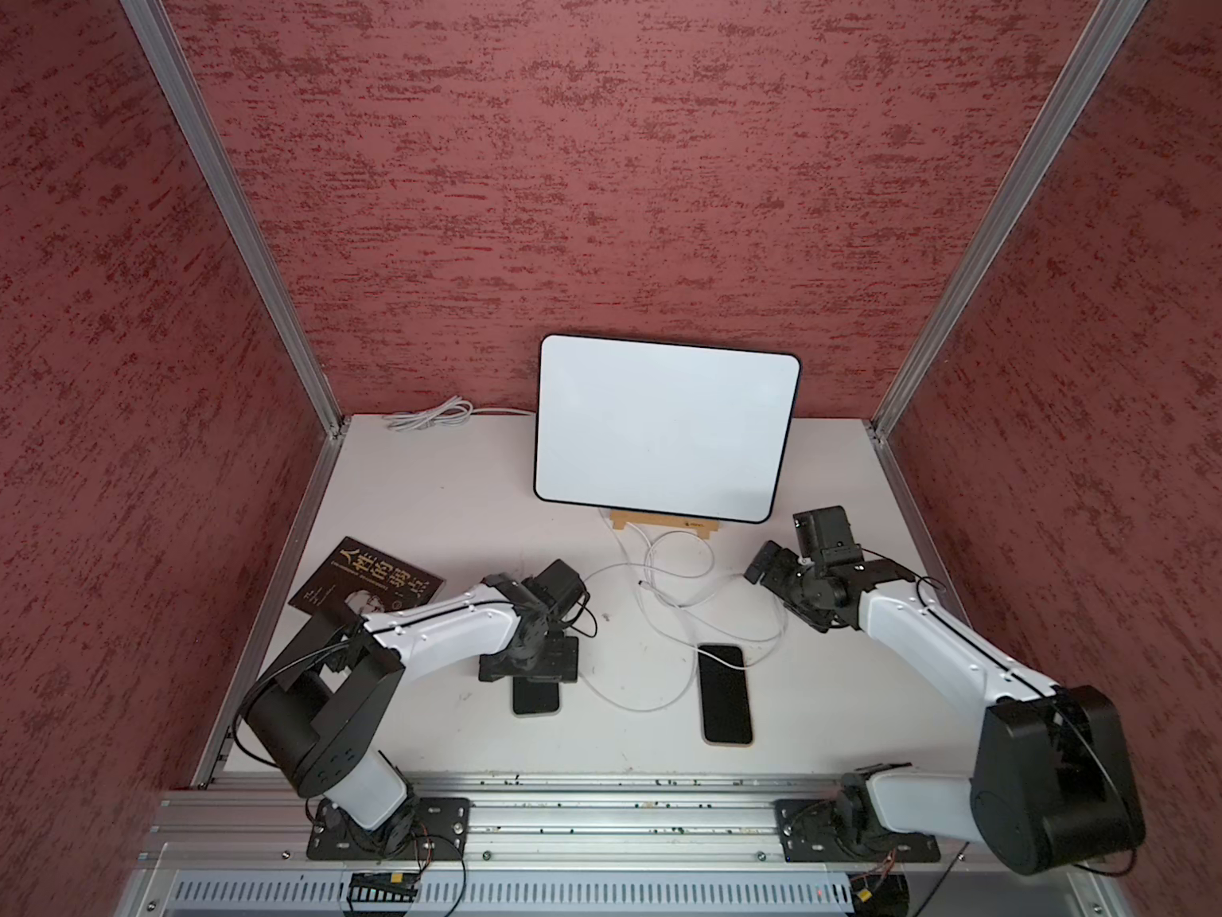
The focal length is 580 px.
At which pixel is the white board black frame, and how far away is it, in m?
(697, 431), 0.967 m
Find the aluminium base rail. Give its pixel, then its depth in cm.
(561, 821), 77.0 cm
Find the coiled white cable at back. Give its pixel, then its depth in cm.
(400, 421), 119.5 cm
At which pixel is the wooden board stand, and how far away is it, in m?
(703, 526), 1.011 m
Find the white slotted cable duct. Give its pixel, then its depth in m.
(193, 891), 0.710 m
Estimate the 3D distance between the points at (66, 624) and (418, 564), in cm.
46.9
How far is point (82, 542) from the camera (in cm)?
64.5
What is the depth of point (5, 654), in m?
0.559
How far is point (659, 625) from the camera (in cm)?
94.7
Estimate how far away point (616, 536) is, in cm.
104.6
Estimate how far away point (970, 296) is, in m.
1.005
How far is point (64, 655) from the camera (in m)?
0.622
